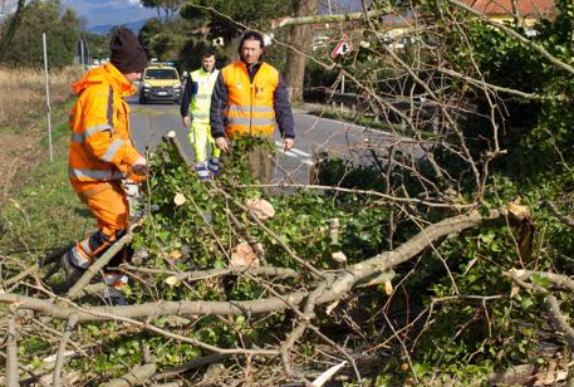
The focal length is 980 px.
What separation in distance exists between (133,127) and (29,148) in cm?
259

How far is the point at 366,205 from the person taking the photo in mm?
6194

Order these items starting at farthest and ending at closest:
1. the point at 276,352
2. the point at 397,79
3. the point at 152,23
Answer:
the point at 152,23, the point at 397,79, the point at 276,352

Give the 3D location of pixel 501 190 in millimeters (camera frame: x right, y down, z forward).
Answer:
(1199, -18, 5475)

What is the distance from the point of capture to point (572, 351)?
4957 mm

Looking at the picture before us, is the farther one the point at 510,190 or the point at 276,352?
the point at 510,190

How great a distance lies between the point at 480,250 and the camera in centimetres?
503

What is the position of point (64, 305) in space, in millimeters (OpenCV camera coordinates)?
(-985, 498, 4380)

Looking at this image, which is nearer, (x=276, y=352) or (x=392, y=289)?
(x=276, y=352)

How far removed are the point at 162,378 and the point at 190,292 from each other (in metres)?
0.48

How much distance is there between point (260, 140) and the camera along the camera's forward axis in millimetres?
7347

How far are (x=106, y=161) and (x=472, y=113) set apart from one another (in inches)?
99.3

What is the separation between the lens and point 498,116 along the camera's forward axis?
7051mm

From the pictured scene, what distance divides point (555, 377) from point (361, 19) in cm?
268

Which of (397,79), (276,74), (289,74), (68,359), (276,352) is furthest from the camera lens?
(289,74)

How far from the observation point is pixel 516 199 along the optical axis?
17.4 ft

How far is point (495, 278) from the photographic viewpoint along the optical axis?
4939 mm

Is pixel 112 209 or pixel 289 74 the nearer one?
pixel 112 209

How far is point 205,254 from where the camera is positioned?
18.7 ft

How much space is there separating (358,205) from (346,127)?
1.86 feet

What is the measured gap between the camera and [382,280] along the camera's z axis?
5.05 meters

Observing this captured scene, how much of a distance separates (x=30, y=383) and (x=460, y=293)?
2170 mm

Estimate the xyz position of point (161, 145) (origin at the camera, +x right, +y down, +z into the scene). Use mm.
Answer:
(-737, -284, 5782)
